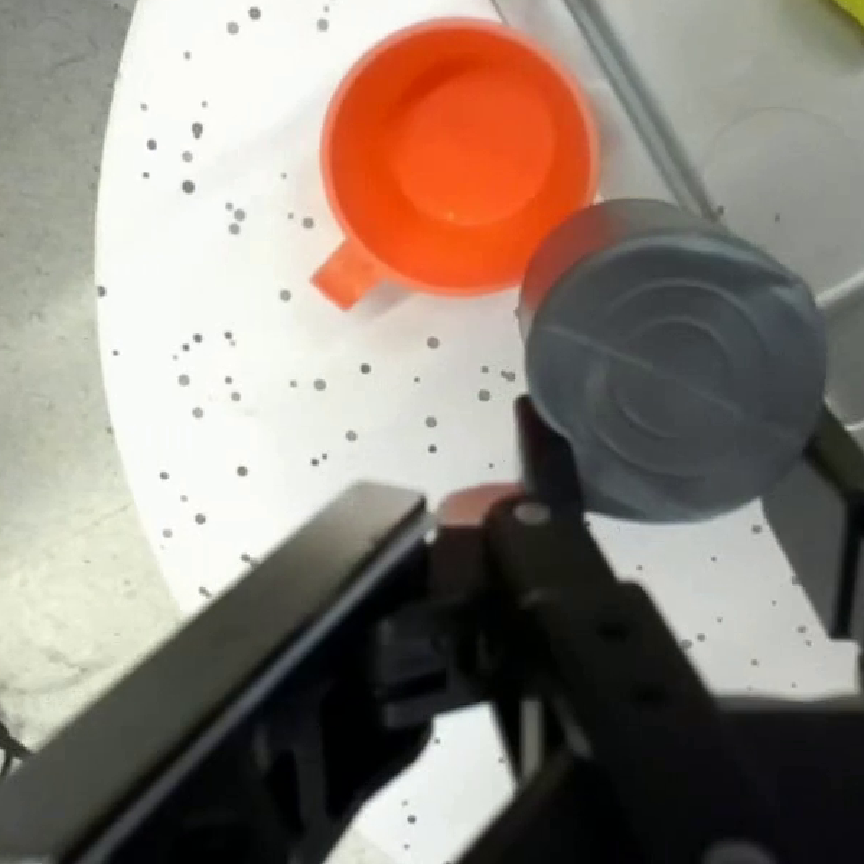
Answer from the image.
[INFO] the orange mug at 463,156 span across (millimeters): 62
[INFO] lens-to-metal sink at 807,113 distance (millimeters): 315
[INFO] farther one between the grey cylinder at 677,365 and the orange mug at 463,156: orange mug
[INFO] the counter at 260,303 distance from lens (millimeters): 273
